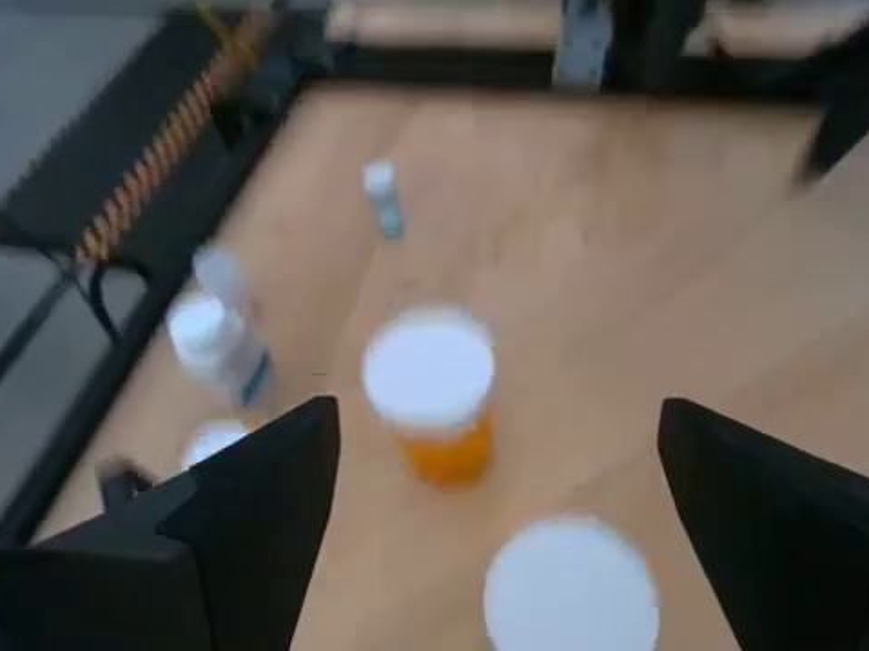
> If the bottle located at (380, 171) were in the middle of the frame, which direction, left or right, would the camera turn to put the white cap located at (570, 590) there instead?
right
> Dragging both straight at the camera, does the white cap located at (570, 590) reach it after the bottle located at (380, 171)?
no
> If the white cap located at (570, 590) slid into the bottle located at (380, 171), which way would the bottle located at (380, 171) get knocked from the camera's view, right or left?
left
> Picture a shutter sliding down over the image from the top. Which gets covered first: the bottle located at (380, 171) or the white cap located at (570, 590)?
the bottle
